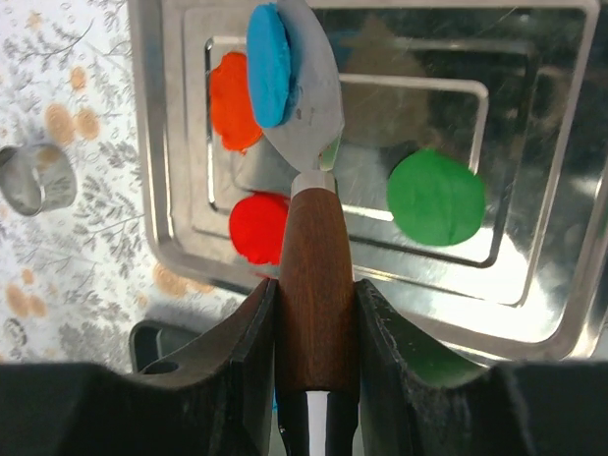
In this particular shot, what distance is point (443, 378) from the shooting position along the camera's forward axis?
0.063m

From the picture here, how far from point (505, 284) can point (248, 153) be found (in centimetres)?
20.3

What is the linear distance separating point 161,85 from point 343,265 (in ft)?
0.900

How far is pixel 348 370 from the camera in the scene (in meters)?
0.111

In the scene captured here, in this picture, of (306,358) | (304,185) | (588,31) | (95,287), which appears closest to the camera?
(306,358)

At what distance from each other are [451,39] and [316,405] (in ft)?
0.719

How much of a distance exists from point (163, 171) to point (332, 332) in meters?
0.292

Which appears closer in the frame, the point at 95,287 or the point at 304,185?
the point at 304,185

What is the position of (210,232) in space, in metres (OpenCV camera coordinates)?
(-0.079, 0.004, 0.364)

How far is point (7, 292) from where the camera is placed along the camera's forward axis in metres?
0.550

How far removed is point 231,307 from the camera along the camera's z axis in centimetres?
37.8

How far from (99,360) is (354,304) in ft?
1.529

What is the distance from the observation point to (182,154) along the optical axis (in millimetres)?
354

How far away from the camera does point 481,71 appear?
237 millimetres

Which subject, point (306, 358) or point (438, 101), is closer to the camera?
point (306, 358)

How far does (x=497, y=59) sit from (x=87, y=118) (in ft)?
1.130

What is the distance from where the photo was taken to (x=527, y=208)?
0.804 ft

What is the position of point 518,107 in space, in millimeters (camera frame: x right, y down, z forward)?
(120, -67, 234)

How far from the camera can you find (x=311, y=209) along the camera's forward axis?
0.490 feet

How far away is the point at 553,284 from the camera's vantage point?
0.250 m

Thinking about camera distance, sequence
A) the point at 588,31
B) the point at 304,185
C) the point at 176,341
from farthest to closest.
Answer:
1. the point at 176,341
2. the point at 588,31
3. the point at 304,185

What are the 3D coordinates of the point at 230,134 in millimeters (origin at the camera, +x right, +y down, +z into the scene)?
(-54, -69, 318)
